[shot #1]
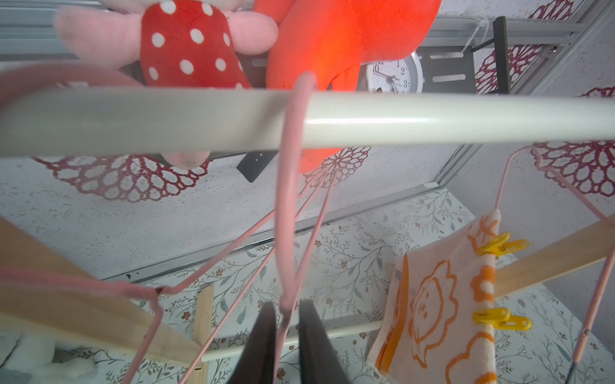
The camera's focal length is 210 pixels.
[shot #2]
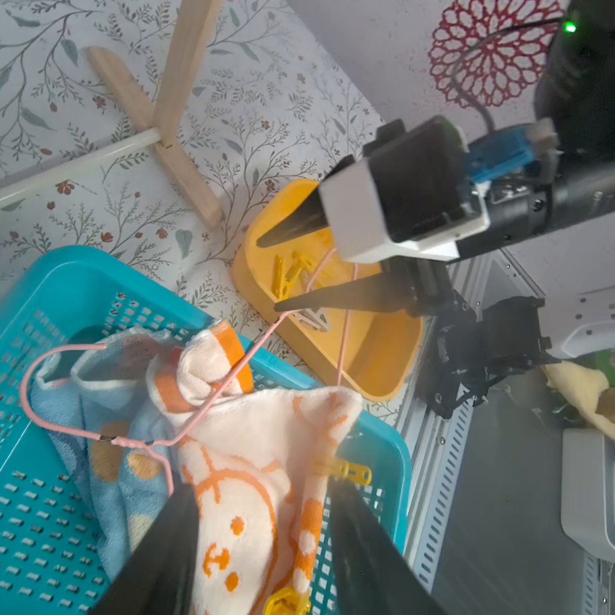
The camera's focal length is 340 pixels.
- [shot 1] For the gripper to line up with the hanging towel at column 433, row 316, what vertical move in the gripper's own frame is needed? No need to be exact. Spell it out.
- two hundred twenty-eight millimetres down
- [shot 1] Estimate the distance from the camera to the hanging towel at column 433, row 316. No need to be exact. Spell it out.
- three hundred thirty-four millimetres
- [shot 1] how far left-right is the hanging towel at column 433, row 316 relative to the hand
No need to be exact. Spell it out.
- two hundred nineteen millimetres to the right
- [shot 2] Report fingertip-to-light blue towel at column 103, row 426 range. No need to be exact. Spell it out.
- two hundred twelve millimetres
